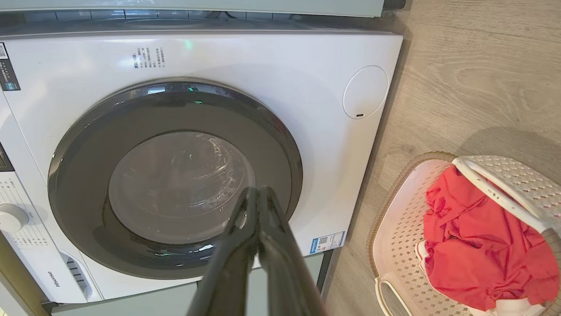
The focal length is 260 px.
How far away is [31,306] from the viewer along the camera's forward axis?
54.2 centimetres

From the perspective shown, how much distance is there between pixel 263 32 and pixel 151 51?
0.185m

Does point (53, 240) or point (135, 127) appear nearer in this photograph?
point (135, 127)

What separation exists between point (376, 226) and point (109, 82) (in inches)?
20.41

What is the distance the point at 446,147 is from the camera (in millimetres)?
519

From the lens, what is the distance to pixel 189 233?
612 mm

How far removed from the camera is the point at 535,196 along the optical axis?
0.304m

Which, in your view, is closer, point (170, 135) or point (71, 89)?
point (71, 89)

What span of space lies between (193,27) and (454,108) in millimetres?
477

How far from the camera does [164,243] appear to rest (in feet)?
1.938

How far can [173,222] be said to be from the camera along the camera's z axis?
0.585 m

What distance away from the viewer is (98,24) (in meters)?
0.377

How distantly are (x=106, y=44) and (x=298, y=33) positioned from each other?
0.311 metres

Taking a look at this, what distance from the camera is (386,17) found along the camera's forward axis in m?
0.562

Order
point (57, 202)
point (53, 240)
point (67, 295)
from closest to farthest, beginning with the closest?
point (57, 202) < point (53, 240) < point (67, 295)

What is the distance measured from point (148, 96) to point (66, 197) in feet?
0.810

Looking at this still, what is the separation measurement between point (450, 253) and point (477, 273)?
0.160 ft

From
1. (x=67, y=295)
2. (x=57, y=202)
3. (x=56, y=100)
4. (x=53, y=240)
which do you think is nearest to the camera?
(x=56, y=100)

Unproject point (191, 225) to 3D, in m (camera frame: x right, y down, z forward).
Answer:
(-0.211, 0.160, 0.608)

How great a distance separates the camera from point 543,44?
1.187 feet

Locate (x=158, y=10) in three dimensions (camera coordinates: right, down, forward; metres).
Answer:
(-0.201, -0.241, 0.404)

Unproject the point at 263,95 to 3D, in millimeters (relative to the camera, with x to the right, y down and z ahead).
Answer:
(-32, -116, 486)
